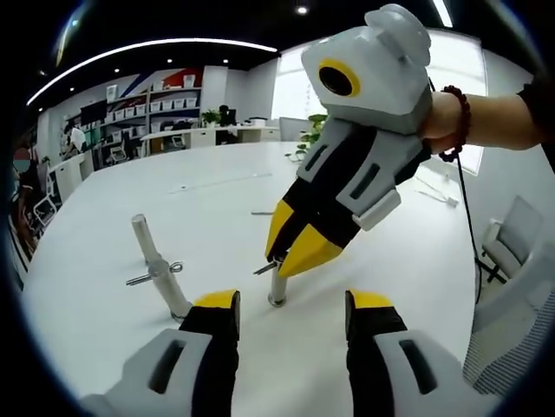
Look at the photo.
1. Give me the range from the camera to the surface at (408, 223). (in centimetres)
34.1 centimetres, roughly.
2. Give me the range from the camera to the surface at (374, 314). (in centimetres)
7.4 centimetres, roughly.
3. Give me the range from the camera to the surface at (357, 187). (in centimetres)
10.5 centimetres, roughly.
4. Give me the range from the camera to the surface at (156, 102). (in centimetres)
319.8 centimetres, roughly.
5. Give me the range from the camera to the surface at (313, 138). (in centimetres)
71.9 centimetres, roughly.
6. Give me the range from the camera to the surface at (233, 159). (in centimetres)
66.1 centimetres, roughly.
